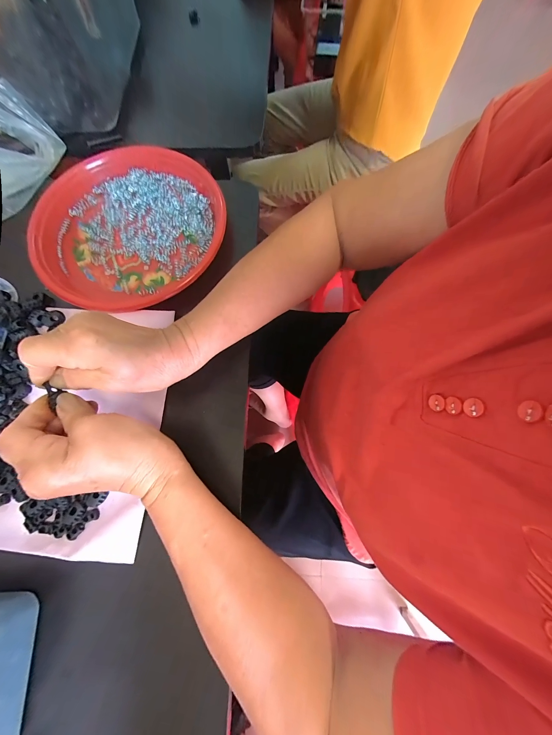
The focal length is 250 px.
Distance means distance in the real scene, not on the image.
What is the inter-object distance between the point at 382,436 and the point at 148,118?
0.84 meters

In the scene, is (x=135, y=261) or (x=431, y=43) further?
(x=431, y=43)

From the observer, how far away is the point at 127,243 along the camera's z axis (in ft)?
1.06

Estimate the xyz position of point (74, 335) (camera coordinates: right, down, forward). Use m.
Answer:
(-0.143, -0.023, 0.176)

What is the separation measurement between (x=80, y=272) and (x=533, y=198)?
0.44m

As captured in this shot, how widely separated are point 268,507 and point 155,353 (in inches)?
16.16

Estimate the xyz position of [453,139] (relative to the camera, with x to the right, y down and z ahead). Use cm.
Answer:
(14.1, -18.1, 19.7)

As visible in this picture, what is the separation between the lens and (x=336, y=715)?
16.1 cm

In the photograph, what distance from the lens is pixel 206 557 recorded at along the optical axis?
188mm

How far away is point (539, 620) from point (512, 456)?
74 mm

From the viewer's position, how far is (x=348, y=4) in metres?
0.45

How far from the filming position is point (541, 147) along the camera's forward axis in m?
0.13

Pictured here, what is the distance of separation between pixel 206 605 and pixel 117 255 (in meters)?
0.38

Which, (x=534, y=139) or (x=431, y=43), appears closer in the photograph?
(x=534, y=139)

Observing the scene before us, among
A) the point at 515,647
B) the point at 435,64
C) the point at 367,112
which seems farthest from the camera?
the point at 367,112

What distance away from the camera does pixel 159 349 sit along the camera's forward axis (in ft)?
0.68

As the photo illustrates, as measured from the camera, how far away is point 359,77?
2.003 ft

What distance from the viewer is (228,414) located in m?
0.40

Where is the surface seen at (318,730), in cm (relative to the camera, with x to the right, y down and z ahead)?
(2.6, 22.8, 15.6)

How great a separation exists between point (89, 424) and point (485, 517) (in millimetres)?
265

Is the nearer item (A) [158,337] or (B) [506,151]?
(B) [506,151]

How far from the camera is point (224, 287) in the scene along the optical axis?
0.25 metres

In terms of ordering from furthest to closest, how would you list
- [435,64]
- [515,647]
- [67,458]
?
[435,64] > [67,458] > [515,647]
